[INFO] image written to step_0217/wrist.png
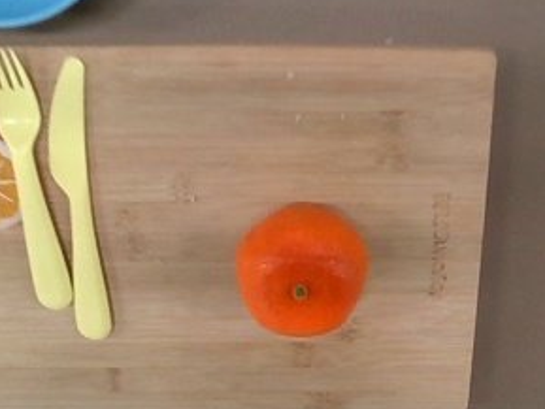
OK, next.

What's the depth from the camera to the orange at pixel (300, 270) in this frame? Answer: 392 mm
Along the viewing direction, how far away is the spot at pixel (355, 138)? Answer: 422 mm
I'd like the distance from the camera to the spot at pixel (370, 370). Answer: 473 mm
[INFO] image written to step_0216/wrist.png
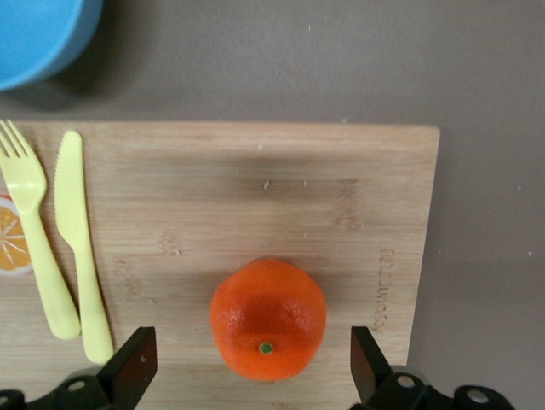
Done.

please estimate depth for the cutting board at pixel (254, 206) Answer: 224 mm
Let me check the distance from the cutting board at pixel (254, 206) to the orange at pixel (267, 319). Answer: 74 mm
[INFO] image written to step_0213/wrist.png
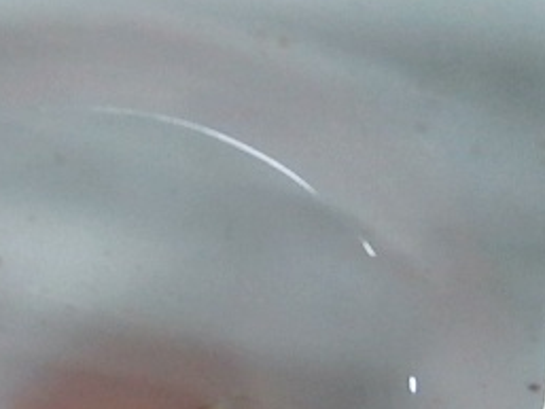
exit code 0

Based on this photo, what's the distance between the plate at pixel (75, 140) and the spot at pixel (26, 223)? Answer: 19 mm
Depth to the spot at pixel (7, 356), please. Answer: 160 mm
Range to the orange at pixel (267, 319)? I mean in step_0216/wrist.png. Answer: 189 mm
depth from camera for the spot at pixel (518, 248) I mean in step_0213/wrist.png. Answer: 156 mm
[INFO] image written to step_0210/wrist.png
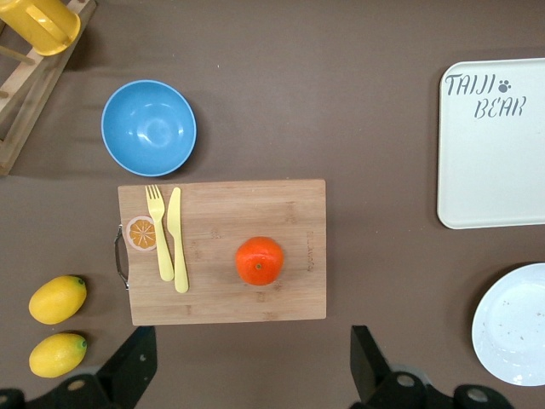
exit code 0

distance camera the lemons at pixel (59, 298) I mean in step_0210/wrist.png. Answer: 504 mm
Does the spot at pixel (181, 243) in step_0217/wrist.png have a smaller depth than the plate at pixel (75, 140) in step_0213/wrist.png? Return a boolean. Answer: false
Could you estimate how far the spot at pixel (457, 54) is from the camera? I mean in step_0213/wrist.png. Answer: 135 mm
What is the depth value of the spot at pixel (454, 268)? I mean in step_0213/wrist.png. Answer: 163 mm
